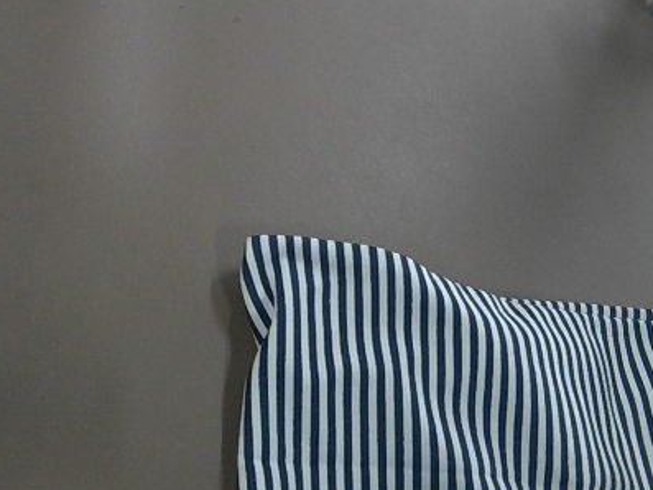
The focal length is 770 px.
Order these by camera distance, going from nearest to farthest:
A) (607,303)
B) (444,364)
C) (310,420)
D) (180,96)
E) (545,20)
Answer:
(310,420)
(444,364)
(180,96)
(607,303)
(545,20)

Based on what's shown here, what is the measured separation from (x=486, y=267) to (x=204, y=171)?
5.19 inches

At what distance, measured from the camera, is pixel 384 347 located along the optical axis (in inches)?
11.94

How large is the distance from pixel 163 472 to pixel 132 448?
0.013m

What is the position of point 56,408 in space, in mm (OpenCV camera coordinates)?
(-91, 55, 256)

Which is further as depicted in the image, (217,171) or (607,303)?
(607,303)

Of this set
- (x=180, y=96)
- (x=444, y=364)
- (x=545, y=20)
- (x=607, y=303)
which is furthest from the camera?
(x=545, y=20)

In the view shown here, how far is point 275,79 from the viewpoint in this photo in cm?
35.0

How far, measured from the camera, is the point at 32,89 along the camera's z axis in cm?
30.4

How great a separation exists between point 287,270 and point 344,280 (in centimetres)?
2.4

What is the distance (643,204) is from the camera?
0.395 metres

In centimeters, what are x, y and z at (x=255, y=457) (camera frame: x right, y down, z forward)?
(-2.5, 7.5, 27.1)

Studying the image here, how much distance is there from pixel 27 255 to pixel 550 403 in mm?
213

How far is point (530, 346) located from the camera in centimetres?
32.4

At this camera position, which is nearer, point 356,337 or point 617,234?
point 356,337

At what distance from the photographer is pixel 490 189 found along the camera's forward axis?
1.202 ft

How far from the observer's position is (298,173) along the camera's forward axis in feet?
1.090

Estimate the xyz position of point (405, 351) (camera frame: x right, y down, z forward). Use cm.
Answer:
(3.1, 4.2, 30.5)

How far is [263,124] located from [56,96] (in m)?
0.088

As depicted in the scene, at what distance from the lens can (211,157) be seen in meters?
0.320

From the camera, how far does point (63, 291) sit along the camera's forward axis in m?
0.274

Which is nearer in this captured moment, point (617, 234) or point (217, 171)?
point (217, 171)

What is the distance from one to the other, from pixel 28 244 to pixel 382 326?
0.455 ft
